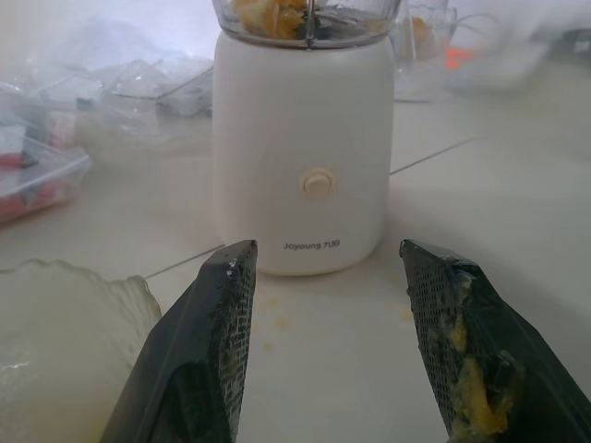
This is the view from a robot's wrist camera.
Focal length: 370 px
| the spot at 201,309 camera depth | 6.6 cm |
| range to the spot at 235,425 | 7.0 cm |
| camera range to the spot at 164,279 | 25.4 cm |
